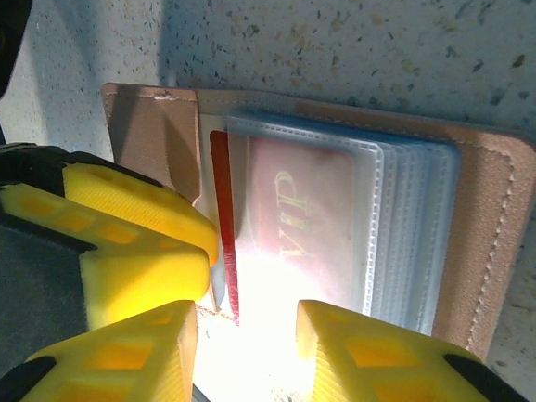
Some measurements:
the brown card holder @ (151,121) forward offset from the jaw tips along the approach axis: 9 cm
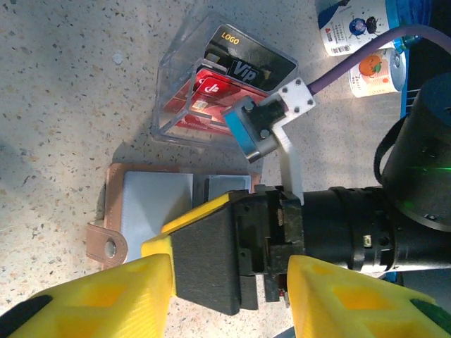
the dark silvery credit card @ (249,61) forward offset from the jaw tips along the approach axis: 17 cm
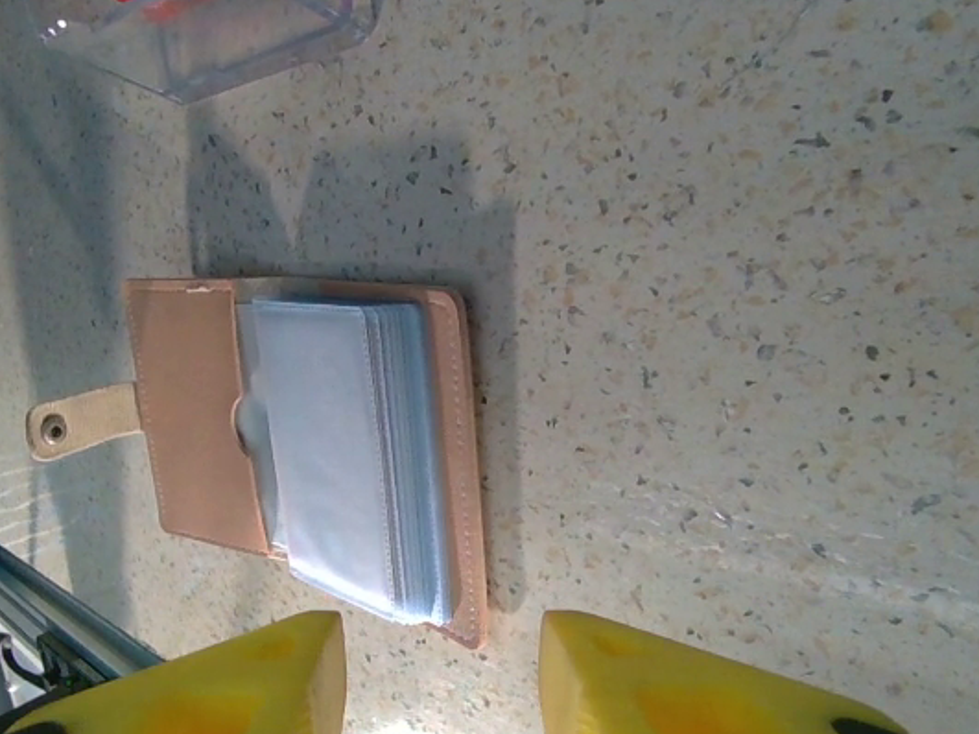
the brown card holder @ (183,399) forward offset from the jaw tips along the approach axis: 17 cm
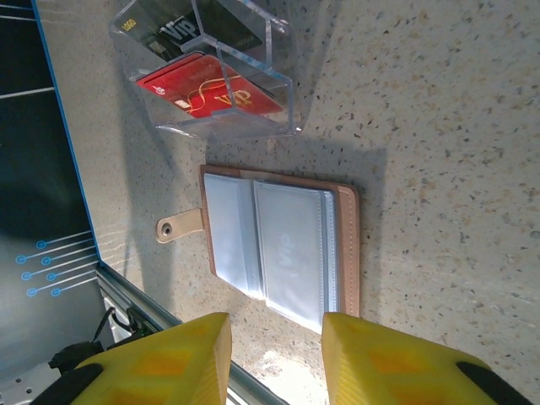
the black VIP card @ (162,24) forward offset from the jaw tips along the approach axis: 14 cm
